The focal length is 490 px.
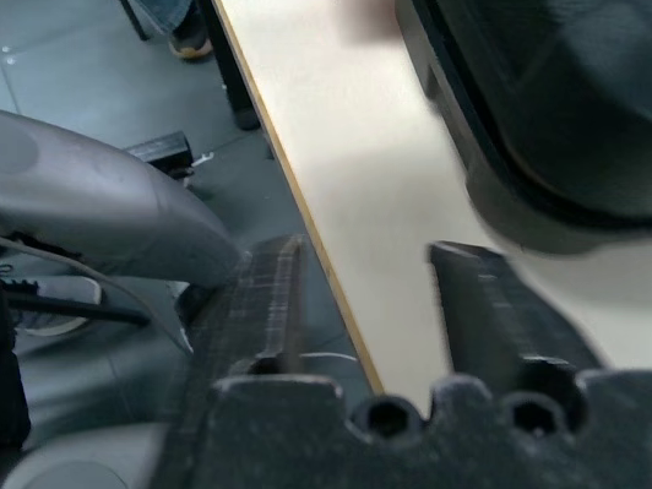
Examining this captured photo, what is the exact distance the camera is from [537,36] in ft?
0.412

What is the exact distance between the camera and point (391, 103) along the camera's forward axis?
20.0 cm

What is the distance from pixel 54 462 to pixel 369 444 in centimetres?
24.6

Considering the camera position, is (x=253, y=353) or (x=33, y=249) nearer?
(x=253, y=353)

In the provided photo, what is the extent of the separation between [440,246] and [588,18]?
0.067m

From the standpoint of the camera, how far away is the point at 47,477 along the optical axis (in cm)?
23.4

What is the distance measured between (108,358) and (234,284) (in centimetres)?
90.8

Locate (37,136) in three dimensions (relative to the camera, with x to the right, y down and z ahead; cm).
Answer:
(-19.5, -7.3, 32.7)

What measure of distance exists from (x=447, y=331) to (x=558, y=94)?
0.240 feet

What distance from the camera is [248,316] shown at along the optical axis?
2.90 inches

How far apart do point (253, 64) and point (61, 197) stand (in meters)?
0.191

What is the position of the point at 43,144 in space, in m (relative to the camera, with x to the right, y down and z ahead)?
(-0.191, -0.068, 0.328)

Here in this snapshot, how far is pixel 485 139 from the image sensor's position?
157 mm

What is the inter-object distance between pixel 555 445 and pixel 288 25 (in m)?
0.207

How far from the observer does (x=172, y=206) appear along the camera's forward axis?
411mm

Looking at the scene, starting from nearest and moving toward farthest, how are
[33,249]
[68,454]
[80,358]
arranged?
[68,454], [33,249], [80,358]

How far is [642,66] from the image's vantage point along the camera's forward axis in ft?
0.363

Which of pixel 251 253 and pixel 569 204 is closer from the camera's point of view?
pixel 251 253

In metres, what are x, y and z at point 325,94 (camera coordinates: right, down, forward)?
(0.000, -0.063, 0.203)

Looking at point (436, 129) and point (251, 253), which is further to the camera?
point (436, 129)

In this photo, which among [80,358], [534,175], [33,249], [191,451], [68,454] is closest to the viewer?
[191,451]

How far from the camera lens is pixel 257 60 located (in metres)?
0.212

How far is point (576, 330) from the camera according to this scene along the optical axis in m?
0.072
